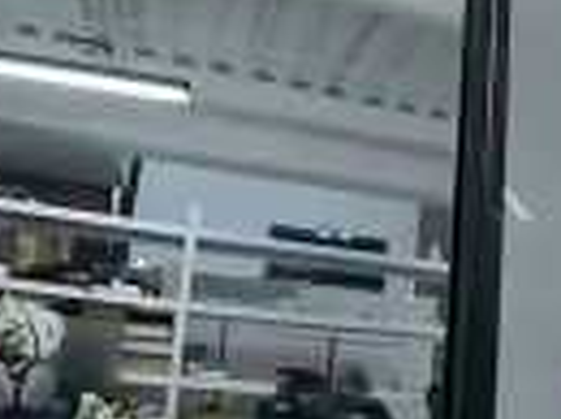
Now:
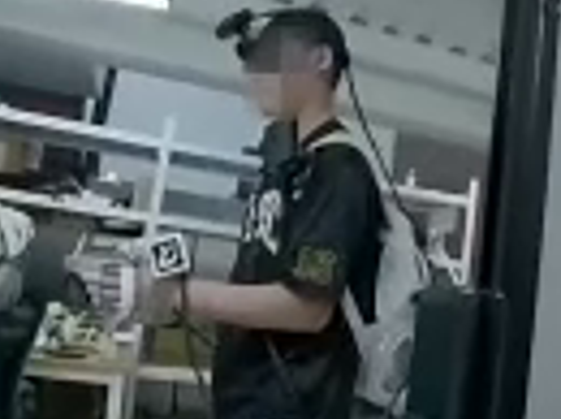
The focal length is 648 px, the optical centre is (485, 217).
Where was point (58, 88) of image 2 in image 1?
[85, 178]
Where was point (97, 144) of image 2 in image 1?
[124, 235]
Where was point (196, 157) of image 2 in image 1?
[222, 243]
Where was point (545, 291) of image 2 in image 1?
out of view
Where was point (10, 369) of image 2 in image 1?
out of view
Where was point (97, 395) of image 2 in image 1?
out of view
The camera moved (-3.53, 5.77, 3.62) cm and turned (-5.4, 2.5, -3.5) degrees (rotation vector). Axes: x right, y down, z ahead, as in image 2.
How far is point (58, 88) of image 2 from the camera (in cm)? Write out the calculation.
Same point in image 1: (85, 178)
Lens distortion: too large to triangulate
Depth by eye ~ 389.4 cm
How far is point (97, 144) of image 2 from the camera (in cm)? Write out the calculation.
Same point in image 1: (124, 235)
Lens distortion: too large to triangulate
Depth by eye ~ 353.4 cm
